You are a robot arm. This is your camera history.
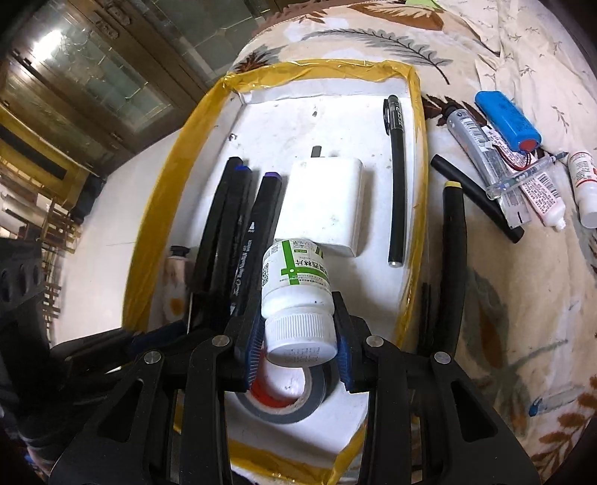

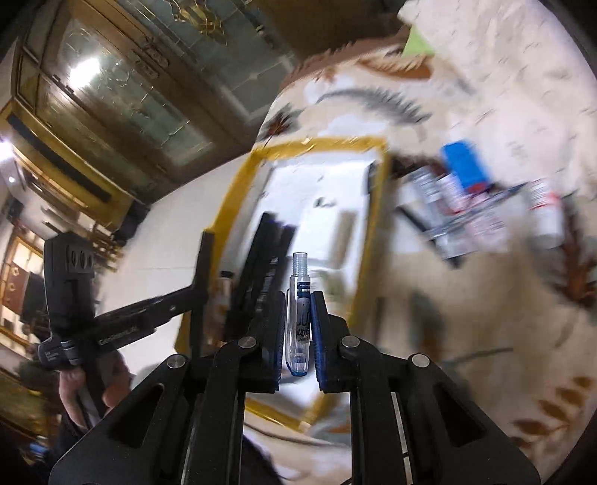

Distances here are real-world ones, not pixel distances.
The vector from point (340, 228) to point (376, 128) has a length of 6.3 inches.
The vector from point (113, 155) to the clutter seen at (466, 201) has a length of 95.6 inches.
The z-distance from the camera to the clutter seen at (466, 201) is 6.4 inches.
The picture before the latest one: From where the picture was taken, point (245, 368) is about 2.8 inches away.
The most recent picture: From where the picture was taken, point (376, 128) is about 10.4 inches away.
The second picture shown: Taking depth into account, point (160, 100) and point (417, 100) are 57.2 inches apart.
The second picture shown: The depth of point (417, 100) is 9.7 inches.
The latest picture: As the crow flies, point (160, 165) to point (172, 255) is 33.6 inches.
